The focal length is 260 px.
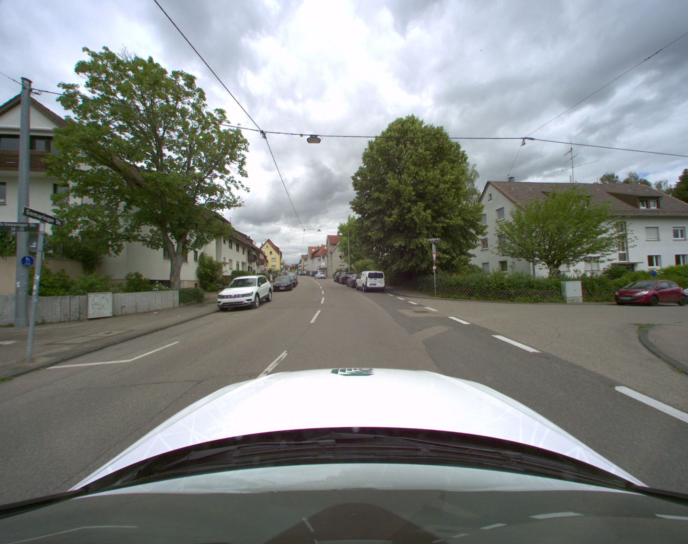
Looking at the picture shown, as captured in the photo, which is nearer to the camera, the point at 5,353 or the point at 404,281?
the point at 5,353

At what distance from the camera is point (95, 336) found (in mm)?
7546

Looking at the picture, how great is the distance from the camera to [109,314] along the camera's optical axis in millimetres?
10943

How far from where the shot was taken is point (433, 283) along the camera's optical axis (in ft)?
62.8

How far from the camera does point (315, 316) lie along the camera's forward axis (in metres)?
9.38

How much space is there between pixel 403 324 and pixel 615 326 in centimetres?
639

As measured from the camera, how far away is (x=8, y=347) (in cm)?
657

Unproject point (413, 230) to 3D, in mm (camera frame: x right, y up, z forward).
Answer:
(5189, 3131, 20473)

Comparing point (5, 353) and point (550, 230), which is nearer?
point (5, 353)

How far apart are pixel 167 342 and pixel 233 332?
1.59m

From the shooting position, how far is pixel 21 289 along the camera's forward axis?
31.2ft

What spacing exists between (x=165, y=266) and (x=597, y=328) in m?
24.5

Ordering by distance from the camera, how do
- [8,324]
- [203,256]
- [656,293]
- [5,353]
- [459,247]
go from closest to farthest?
1. [5,353]
2. [8,324]
3. [656,293]
4. [459,247]
5. [203,256]

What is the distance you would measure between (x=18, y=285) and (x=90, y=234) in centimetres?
343

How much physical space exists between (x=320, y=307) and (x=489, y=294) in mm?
11632

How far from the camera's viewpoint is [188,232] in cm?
1371

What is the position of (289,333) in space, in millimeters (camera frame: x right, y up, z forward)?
(-1536, -1622, 6702)

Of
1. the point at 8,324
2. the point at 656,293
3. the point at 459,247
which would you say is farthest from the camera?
the point at 459,247

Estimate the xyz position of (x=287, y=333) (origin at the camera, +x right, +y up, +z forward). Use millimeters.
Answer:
(-1590, -1628, 6717)

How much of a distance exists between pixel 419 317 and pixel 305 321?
4020 mm

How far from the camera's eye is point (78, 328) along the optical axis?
29.2 ft

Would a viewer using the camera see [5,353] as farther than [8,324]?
No

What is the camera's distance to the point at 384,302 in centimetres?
1468
